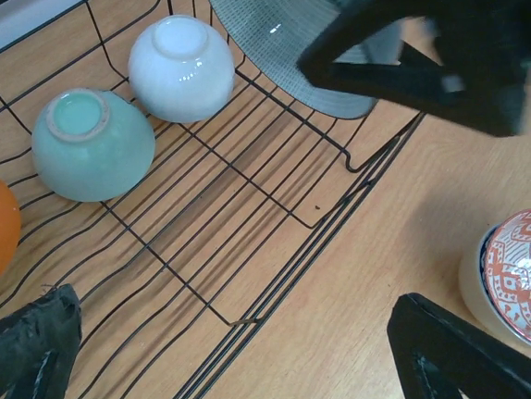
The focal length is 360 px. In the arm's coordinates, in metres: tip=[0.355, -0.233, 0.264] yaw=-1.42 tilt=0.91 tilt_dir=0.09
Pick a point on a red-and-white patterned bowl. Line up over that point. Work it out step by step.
Red-and-white patterned bowl: pixel (507, 263)
Where the gripper would land: (214, 347)
Error right in the picture ≈ 0.271 m
Error up in the picture ≈ 0.073 m
Picture right, in the arm's axes = (cos(yaw), sin(yaw)) = (cos(-1.42), sin(-1.42)) = (0.150, -0.989)
Picture up, in the arm's axes = (-sin(yaw), cos(yaw)) = (0.989, 0.150)
Move = error right × picture right + error up × picture up = 0.271 × (0.150, -0.989) + 0.073 × (0.989, 0.150) = (0.113, -0.257) m
Target = tip + move = (0.355, -0.233) + (0.113, -0.257) = (0.468, -0.490) m
Distance to move = √(0.113² + (-0.257)²) = 0.281 m
Lined up before moving (within 0.02 m)? 0.281 ≥ 0.02, so no
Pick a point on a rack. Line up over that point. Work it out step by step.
Rack: pixel (174, 263)
Where the gripper would land: (214, 347)
Error right in the picture ≈ -0.040 m
Error up in the picture ≈ 0.074 m
Picture right, in the arm's axes = (cos(yaw), sin(yaw)) = (cos(-1.42), sin(-1.42)) = (0.150, -0.989)
Picture up, in the arm's axes = (-sin(yaw), cos(yaw)) = (0.989, 0.150)
Move = error right × picture right + error up × picture up = -0.040 × (0.150, -0.989) + 0.074 × (0.989, 0.150) = (0.067, 0.051) m
Target = tip + move = (0.355, -0.233) + (0.067, 0.051) = (0.422, -0.182) m
Distance to move = √(0.067² + 0.051²) = 0.084 m
Lined up before moving (within 0.02 m)? 0.084 ≥ 0.02, so no
